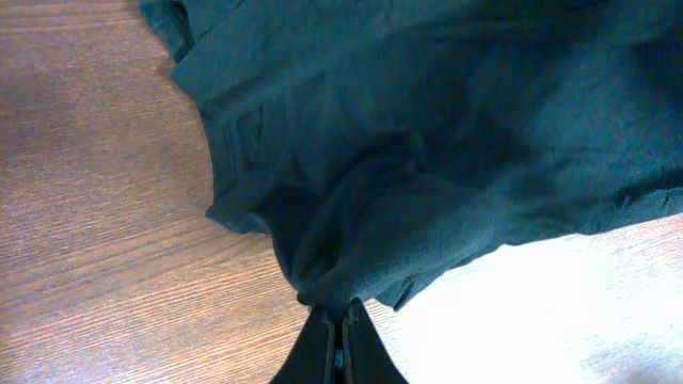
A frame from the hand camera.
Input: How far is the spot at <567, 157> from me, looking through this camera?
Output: 28.0 cm
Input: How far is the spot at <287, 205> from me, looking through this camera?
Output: 24.0 cm
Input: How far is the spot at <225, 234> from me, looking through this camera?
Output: 23.7 cm
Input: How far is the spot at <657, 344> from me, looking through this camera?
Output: 33.1 cm
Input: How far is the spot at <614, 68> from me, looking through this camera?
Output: 28.3 cm
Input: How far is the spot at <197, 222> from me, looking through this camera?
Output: 23.3 cm
